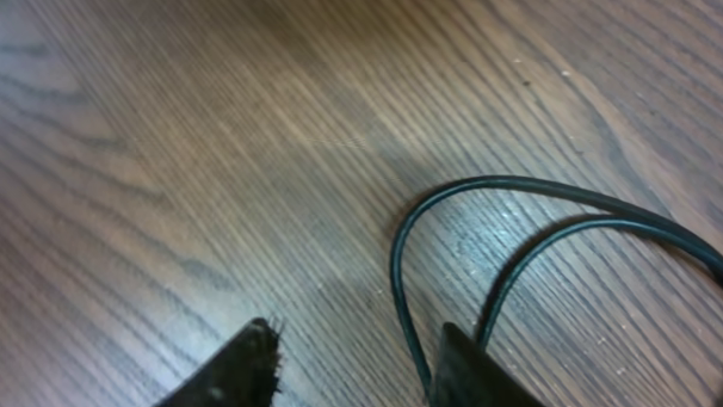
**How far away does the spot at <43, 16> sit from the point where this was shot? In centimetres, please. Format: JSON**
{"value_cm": 18.3}

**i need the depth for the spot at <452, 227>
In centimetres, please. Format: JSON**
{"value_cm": 15.5}

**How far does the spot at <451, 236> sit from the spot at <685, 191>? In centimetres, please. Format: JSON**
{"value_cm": 9.0}

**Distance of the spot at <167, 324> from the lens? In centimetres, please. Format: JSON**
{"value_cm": 16.7}

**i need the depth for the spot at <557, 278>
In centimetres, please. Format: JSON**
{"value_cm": 15.0}

